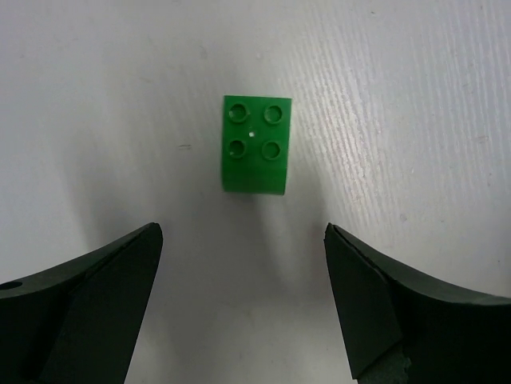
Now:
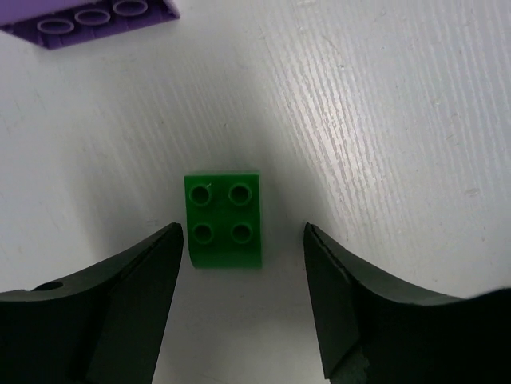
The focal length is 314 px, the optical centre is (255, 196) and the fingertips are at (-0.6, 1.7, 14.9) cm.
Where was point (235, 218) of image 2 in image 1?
[268, 136]
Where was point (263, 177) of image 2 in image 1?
[294, 106]
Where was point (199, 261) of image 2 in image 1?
[229, 176]
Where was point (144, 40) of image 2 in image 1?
out of view
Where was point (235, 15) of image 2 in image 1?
out of view
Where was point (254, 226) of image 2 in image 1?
[283, 145]
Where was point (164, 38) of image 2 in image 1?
out of view
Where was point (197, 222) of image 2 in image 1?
[232, 137]
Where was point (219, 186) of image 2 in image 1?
[256, 105]
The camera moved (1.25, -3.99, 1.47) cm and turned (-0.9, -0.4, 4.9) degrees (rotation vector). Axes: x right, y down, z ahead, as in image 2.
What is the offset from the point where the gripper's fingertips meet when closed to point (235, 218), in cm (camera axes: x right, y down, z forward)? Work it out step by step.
In image 1: (268, 136)
Lens distortion: small
With the camera's turn undone = (268, 136) rotated by (0.9, 0.4, -4.9) degrees = (265, 130)
Disparity in y = 130 - 218 = -88 px
Pixels from centre = 130 - 196 = -66 px
Depth = (focal length * move down - pixels from centre * move ahead) / disparity = (314 * (-3.99) - (-66) * 1.47) / (-88) = (-1252.86 - (-97.02)) / (-88) = -1155.84 / (-88) = 13.1 cm
Right of the camera = (x - centre x) * depth / focal length = (235 - 255) * 13.1 / 314 = -0.8 cm
Down from the camera = (y - centre y) * depth / focal length = (218 - 196) * 13.1 / 314 = 0.9 cm
From the fingertips = (right, down, depth) - fingertips = (-0.8, 0.9, 13.1) - (-0.6, 1.7, 14.9) = (-0.2, -0.8, -1.8) cm
Between the fingers? no
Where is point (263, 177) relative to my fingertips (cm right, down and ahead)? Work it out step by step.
In image 1: (294, 106)
Lens distortion: small
With the camera's turn undone = (294, 106) rotated by (0.9, 0.4, -4.9) degrees = (288, 97)
Disparity in y = 97 - 177 = -80 px
Pixels from centre = 97 - 196 = -99 px
Depth = (focal length * move down - pixels from centre * move ahead) / disparity = (314 * (-3.99) - (-99) * 1.47) / (-80) = (-1252.86 - (-145.53)) / (-80) = -1107.33 / (-80) = 13.8 cm
Right of the camera = (x - centre x) * depth / focal length = (263 - 255) * 13.8 / 314 = 0.4 cm
Down from the camera = (y - centre y) * depth / focal length = (177 - 196) * 13.8 / 314 = -0.8 cm
From the fingertips = (right, down, depth) - fingertips = (0.4, -0.8, 13.8) - (-0.6, 1.7, 14.9) = (1.0, -2.5, -1.1) cm
Between the fingers? no
